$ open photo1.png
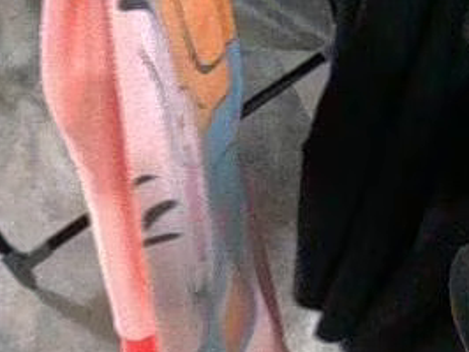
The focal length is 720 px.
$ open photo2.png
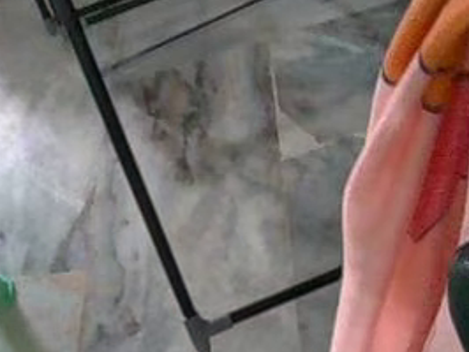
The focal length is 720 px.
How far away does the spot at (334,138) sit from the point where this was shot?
1056 millimetres.

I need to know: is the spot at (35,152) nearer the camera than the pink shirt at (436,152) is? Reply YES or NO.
NO.

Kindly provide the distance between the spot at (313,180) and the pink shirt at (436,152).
788 millimetres.

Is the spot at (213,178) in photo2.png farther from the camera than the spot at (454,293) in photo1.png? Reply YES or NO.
YES.

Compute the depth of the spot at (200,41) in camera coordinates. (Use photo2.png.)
1243 millimetres.

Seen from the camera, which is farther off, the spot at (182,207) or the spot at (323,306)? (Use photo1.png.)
The spot at (323,306).

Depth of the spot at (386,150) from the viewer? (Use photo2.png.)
233 millimetres.

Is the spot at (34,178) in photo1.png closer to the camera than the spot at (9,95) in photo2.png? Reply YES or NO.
YES.

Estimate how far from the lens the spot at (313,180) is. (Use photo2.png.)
1011 millimetres.

